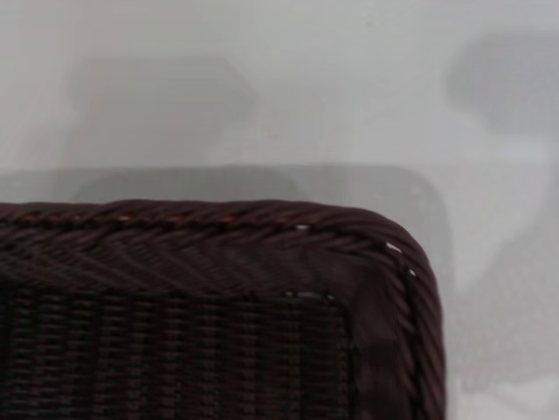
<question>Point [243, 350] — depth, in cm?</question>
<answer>26.9 cm or so.</answer>
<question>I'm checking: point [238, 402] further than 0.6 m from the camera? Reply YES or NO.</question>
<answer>NO</answer>
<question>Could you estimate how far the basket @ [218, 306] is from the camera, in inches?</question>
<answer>About 10.8 in from the camera.</answer>
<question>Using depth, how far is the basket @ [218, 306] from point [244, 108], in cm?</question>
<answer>Approximately 11.3 cm.</answer>
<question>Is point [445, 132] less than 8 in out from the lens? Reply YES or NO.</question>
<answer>NO</answer>
